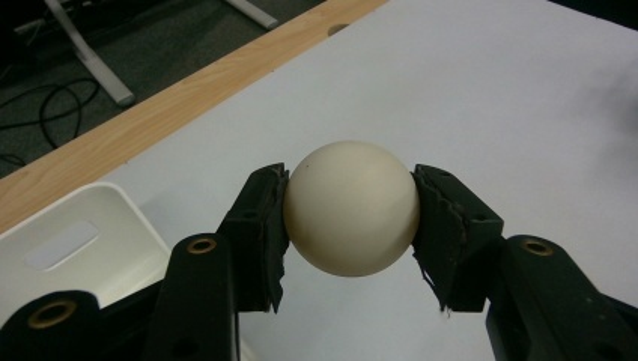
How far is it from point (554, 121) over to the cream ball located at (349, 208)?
Approximately 390 mm.

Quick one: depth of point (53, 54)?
Approximately 1493 mm.

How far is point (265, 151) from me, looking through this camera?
The camera is 340 mm from point (265, 151).

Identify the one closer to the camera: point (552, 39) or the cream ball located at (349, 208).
The cream ball located at (349, 208) sits closer.

